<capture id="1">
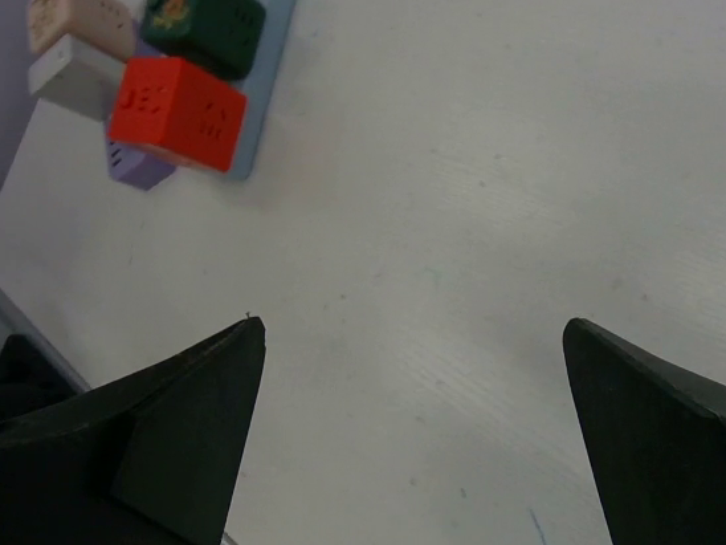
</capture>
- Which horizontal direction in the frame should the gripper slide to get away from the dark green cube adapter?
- Right
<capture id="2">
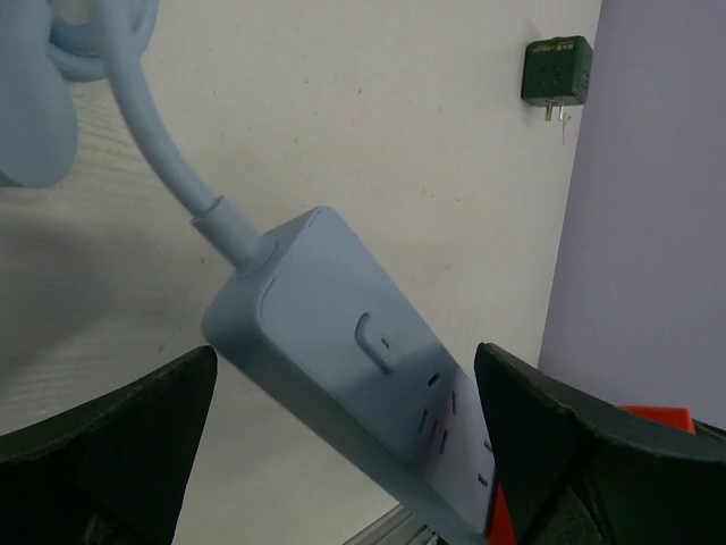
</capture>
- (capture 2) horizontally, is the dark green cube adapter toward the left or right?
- Right
